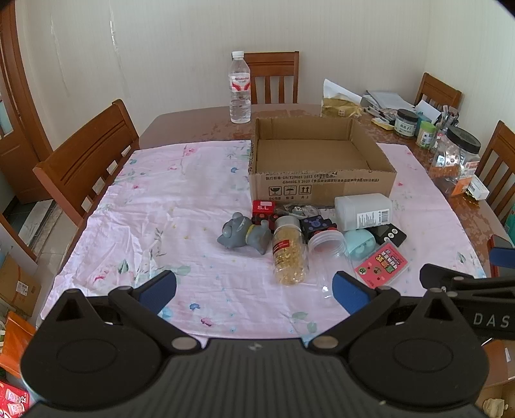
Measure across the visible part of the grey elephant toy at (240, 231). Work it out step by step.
Physical span ≈ 6.9 cm
Edges: (223, 227), (270, 240)
Span in the image = sqrt((270 - 223)^2 + (240 - 227)^2) = 49 px
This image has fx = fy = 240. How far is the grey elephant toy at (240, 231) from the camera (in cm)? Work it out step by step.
Distance from the camera = focal length * physical span / span in the image = 240 * 6.9 / 49 = 33.8 cm
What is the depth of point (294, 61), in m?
1.162
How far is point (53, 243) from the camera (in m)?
1.429
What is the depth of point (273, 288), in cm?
30.6
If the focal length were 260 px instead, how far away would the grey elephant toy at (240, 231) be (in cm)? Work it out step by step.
Distance from the camera = focal length * physical span / span in the image = 260 * 6.9 / 49 = 36.6 cm
